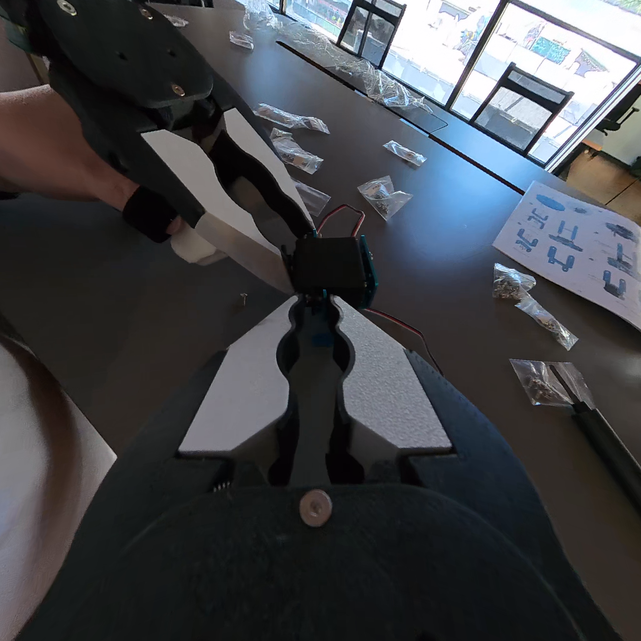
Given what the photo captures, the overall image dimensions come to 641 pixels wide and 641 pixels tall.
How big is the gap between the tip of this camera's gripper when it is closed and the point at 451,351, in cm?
13.6

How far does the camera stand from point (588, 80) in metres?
2.256

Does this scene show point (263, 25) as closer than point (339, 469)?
No

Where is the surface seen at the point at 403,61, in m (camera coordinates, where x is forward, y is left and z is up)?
(2.903, -0.892, 2.799)

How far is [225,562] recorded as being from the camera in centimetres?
4.4

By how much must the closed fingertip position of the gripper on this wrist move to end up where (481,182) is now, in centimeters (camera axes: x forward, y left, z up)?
(26.7, -25.3, 20.3)

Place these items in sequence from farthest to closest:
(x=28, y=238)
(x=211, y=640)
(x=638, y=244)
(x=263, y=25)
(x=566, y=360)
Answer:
(x=263, y=25) > (x=638, y=244) > (x=566, y=360) > (x=28, y=238) > (x=211, y=640)

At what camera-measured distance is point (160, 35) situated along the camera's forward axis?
137 mm

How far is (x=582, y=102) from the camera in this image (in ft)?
7.672

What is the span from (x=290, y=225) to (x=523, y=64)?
3666mm

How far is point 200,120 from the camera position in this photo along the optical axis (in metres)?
0.155

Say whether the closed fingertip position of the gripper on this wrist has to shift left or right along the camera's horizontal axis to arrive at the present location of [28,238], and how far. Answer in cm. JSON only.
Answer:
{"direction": "left", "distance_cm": 19.9}

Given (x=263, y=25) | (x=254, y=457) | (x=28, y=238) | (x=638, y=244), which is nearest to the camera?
(x=254, y=457)

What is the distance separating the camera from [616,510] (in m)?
0.182

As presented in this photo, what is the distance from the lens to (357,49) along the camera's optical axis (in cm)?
217.1

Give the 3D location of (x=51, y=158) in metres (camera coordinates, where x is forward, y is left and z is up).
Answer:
(0.140, 0.140, 0.084)

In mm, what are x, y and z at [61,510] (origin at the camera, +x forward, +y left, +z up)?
(118, 114, -84)

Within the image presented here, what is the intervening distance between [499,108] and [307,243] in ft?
8.257

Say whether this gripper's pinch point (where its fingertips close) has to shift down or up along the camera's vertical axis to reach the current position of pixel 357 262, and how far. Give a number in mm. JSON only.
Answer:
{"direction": "up", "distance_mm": 21}

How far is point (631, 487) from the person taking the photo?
0.183 meters

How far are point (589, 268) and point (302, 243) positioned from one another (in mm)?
390

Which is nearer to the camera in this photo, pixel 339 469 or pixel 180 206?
pixel 180 206

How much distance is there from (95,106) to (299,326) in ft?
0.406

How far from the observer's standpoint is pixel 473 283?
278 millimetres

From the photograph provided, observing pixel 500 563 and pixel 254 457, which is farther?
pixel 254 457

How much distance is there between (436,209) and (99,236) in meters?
0.352

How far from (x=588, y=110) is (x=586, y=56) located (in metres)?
0.390
